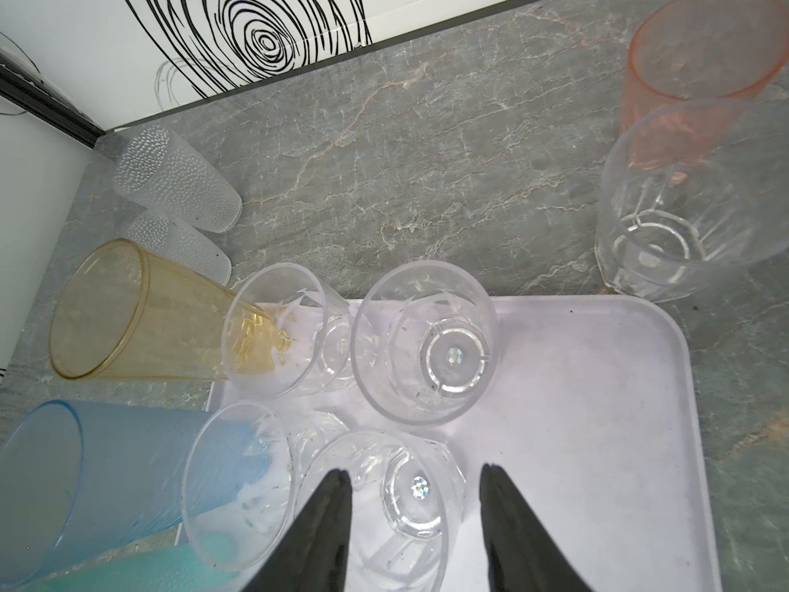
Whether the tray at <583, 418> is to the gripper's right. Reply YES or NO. YES
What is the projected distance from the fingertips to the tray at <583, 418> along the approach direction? 3.8 inches
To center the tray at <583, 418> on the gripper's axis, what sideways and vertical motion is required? right by 4.5 inches, down by 3.1 inches
